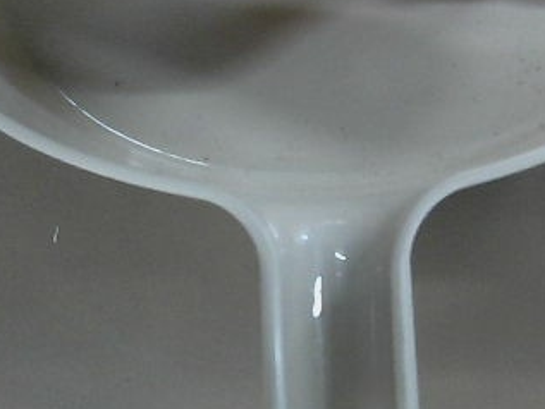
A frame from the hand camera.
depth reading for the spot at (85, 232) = 23.8 cm
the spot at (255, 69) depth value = 22.2 cm
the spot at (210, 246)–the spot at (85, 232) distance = 3.8 cm
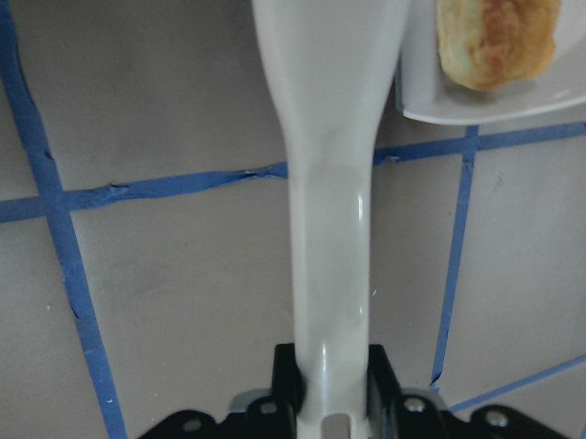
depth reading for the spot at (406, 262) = 28.6 cm
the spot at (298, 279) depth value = 13.1 cm
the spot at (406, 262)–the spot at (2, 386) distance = 24.3 cm
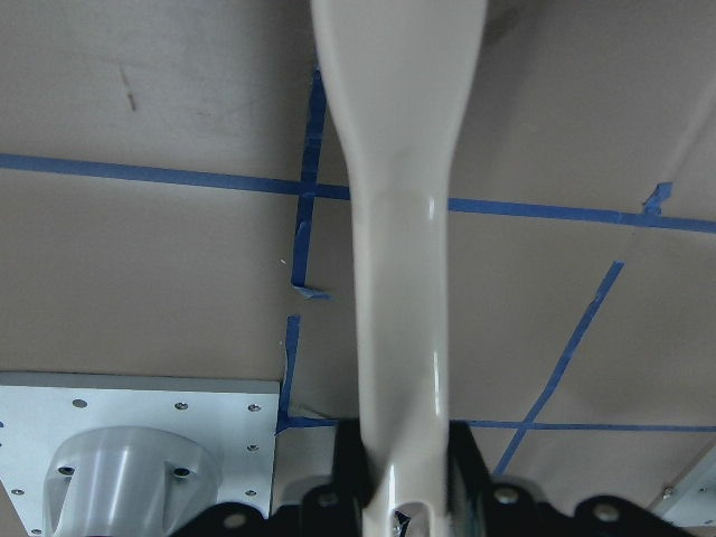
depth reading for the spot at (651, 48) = 29.4 cm
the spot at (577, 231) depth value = 37.1 cm
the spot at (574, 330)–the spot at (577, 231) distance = 10.5 cm
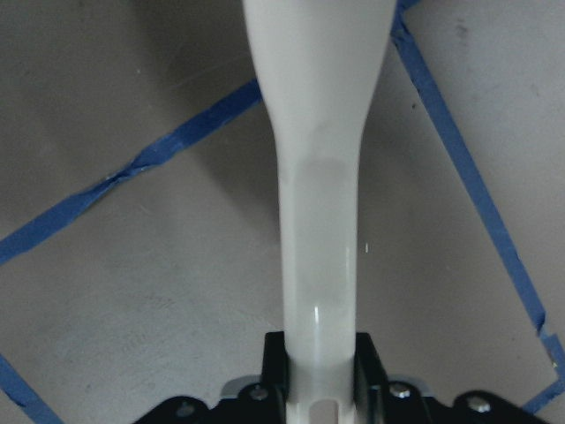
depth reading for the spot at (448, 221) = 21.2 cm
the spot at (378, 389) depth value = 11.8 cm
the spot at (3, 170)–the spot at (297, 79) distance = 13.9 cm
